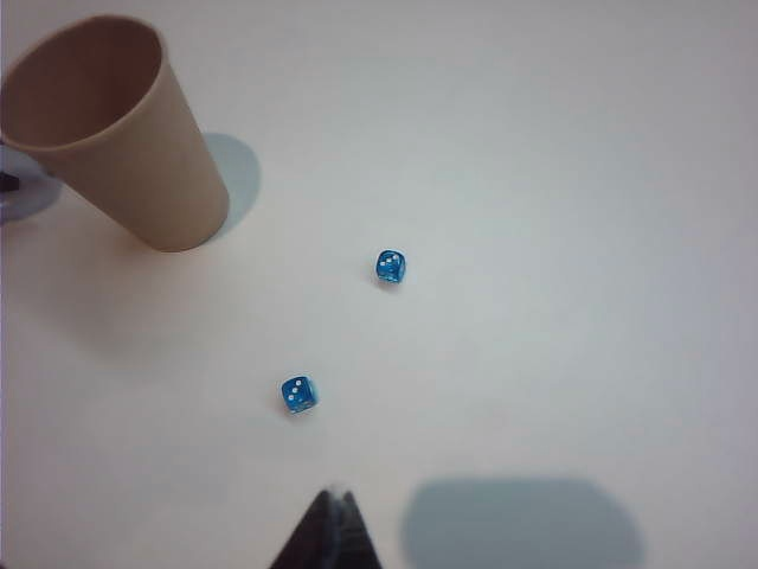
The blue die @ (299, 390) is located 5 inches from the end effector's fingertips.
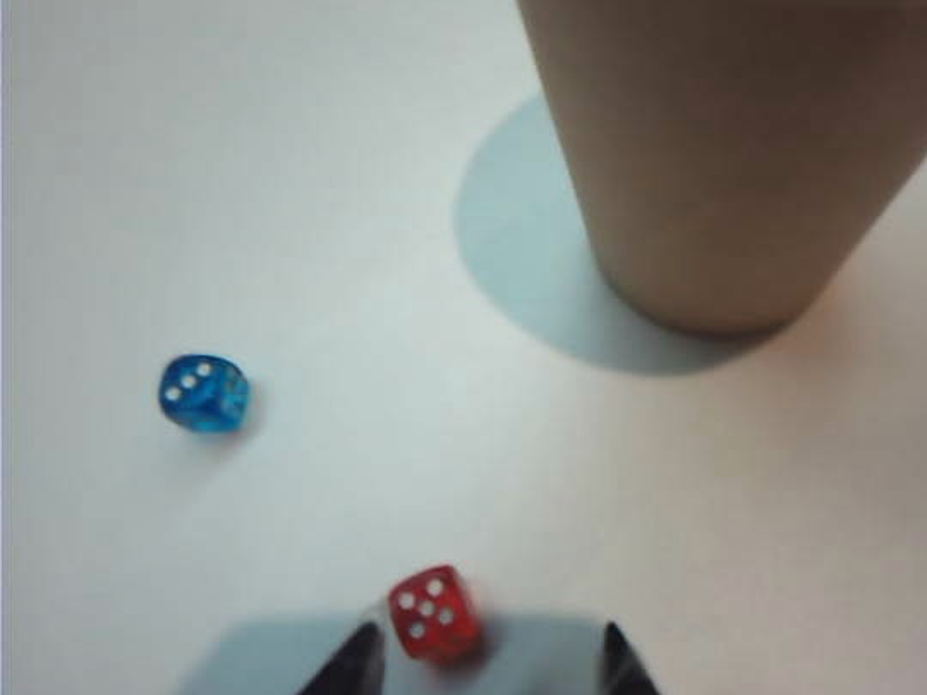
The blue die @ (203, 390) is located 3 inches from the end effector's fingertips.
